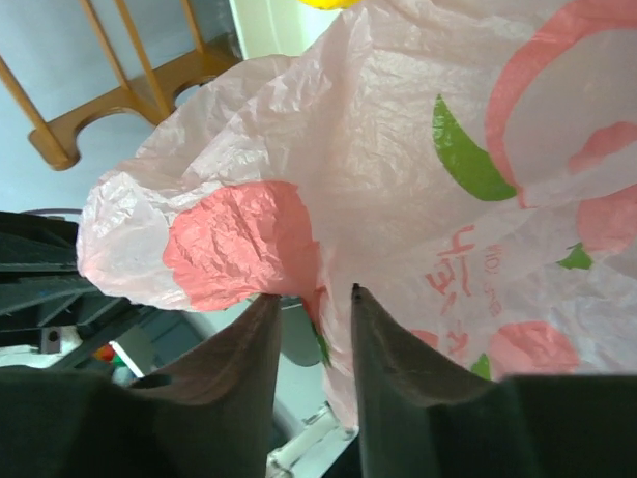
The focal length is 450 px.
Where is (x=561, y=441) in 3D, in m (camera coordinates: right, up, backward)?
(0.017, -0.014, -0.031)

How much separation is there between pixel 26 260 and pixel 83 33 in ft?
1.925

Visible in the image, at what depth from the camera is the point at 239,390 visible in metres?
0.072

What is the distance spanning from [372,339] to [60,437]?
0.076m

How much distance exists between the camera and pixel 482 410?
38 mm

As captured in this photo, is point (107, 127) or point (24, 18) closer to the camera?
point (24, 18)

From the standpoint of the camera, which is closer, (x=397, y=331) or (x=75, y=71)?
(x=397, y=331)

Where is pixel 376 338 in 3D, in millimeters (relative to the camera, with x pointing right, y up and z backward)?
(13, -22, -101)

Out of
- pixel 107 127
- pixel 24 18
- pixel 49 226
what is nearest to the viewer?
pixel 49 226

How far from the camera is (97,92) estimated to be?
0.717 metres

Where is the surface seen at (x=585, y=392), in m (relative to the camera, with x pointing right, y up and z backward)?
(0.020, -0.011, -0.033)

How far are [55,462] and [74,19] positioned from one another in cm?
76.9

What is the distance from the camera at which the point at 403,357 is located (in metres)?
0.090

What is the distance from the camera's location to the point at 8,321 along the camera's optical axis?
0.761 feet

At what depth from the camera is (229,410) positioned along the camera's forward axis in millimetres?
64

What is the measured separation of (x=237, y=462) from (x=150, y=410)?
34mm

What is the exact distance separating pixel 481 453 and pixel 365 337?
0.228 ft

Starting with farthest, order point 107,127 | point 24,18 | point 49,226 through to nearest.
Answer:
point 107,127 > point 24,18 > point 49,226

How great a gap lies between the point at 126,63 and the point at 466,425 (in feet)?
2.360

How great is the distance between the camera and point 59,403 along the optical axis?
3.3 cm

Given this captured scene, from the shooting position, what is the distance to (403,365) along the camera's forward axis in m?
0.084

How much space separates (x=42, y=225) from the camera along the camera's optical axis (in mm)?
248

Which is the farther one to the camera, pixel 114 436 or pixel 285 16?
pixel 285 16
